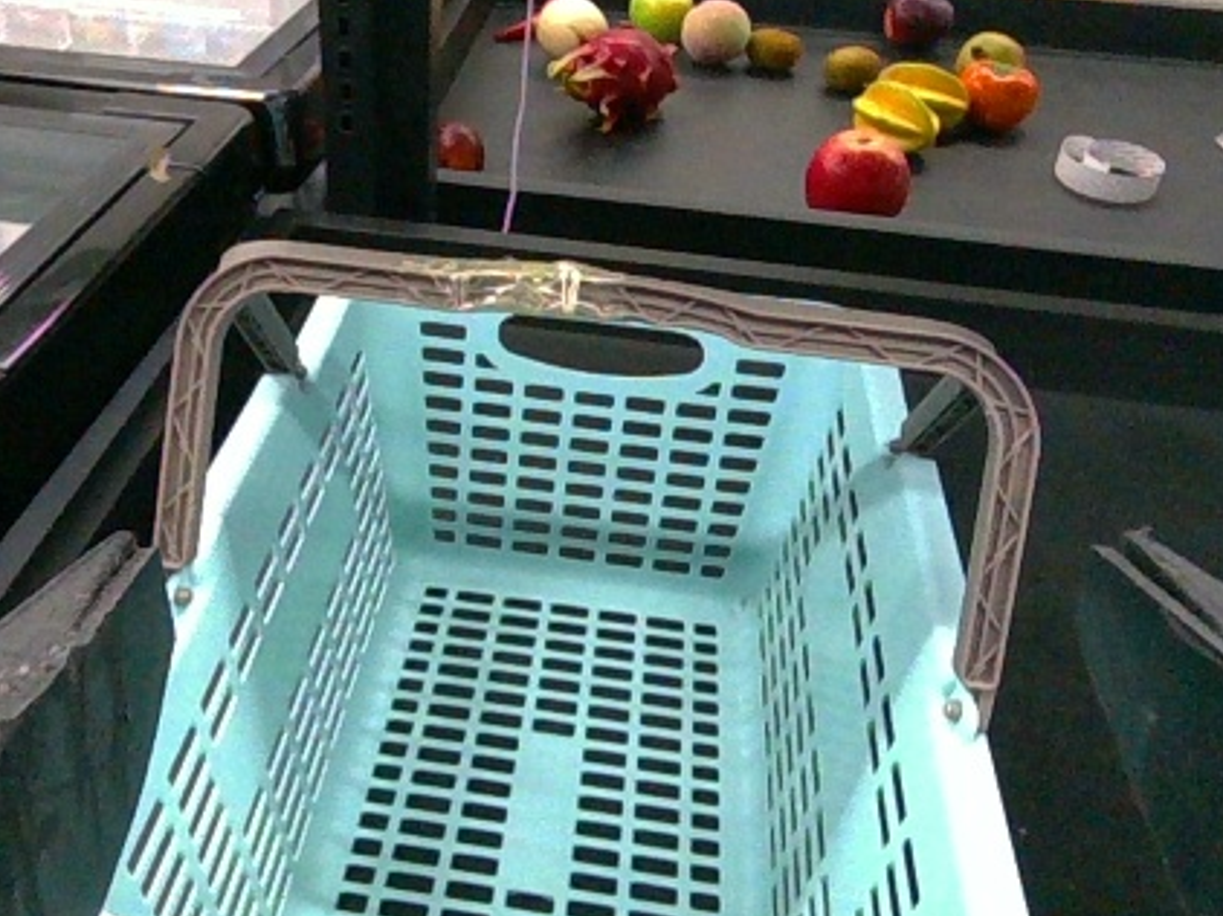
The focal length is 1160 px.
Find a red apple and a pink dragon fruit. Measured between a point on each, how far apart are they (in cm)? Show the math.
Red apple: at (859, 172), depth ≈ 109.5 cm
Pink dragon fruit: at (618, 73), depth ≈ 126.1 cm
Gap across the image ≈ 25.0 cm
Depth gap = 126.1 − 109.5 = 16.6 cm
Distance = √(gap across the image² + depth gap²) = √(25.0² + 16.6²) = 30.0 cm
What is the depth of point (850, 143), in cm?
110.8
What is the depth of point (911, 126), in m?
1.251
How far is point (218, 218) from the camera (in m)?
0.860
